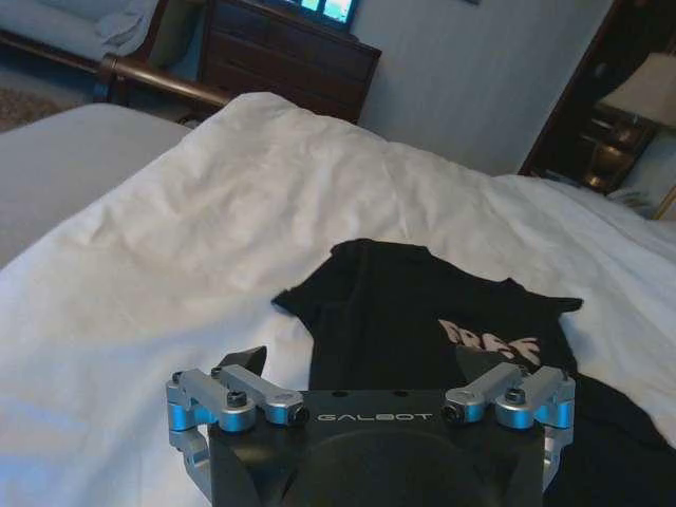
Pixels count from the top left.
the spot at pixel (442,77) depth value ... 3.3 m
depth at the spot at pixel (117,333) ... 0.4 m
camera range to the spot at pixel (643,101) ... 2.1 m
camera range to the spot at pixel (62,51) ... 2.5 m
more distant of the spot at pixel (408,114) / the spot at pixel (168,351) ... the spot at pixel (408,114)
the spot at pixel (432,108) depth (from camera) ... 3.4 m
